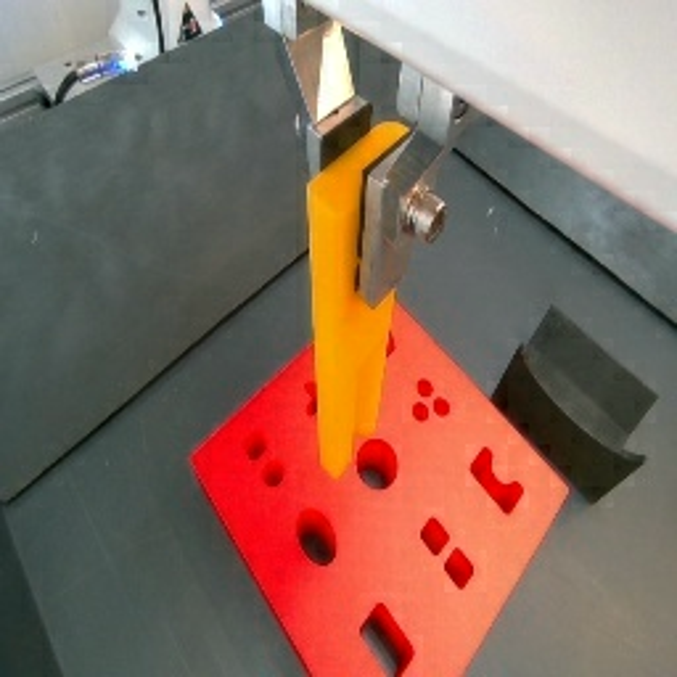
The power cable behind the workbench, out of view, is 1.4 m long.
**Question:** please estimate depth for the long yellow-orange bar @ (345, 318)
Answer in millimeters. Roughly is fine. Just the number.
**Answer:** 152

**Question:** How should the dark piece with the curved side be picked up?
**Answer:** Grip it gently across two opposite sides and lift it straight up, so the curved face doesn't make it slip.

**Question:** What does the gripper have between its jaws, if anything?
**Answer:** It is holding a long yellow-orange bar.

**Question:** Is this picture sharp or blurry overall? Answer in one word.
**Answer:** Blurry

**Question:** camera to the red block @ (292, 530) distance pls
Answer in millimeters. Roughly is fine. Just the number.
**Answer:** 325

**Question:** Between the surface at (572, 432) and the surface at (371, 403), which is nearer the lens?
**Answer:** surface at (371, 403)

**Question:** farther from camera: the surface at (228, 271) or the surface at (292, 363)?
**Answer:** surface at (228, 271)

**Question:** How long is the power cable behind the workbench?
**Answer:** The power cable is 1.4 m long.

